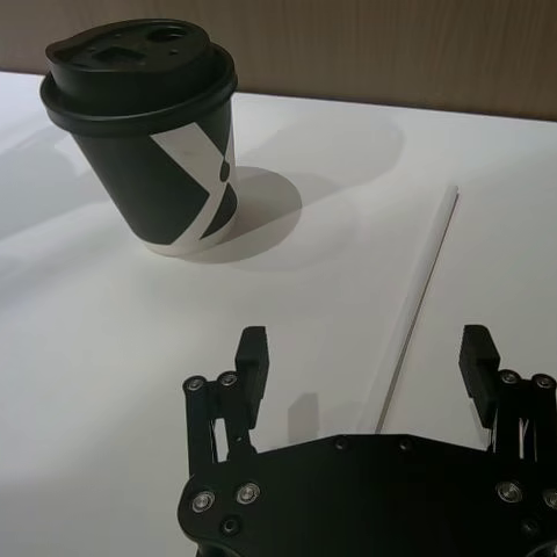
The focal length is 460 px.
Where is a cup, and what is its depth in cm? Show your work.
Pixel: (140, 89)
Edge pixels: (73, 137), (232, 137)
Size in the image = 232 - 73 = 159 px
True size ≈ 7.3 cm
Depth = focal length · true size / size in the image = 460 · 7.3 / 159 = 21.1 cm
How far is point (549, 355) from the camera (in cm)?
23.0
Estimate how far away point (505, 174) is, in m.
0.323
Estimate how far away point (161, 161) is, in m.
0.213
